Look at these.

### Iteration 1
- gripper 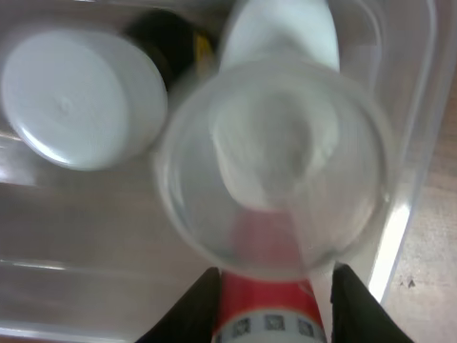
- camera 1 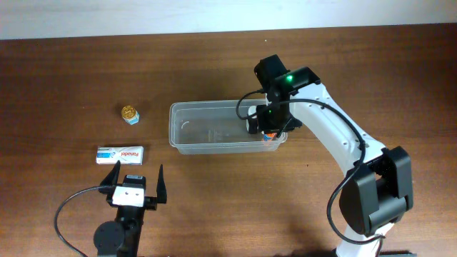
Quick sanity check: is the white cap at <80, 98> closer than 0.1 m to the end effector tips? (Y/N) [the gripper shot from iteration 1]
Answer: Y

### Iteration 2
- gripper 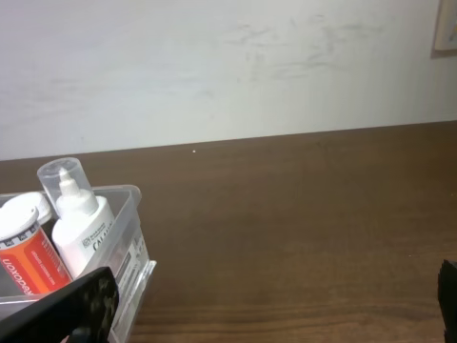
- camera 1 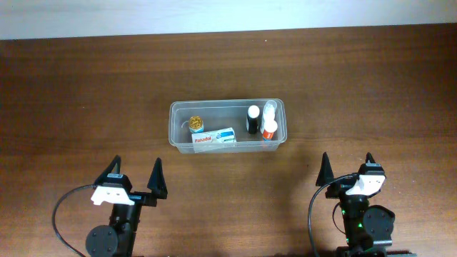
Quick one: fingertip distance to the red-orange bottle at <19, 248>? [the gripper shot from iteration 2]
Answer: 0.188 m
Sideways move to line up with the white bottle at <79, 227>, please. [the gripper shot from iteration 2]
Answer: left: 0.148 m
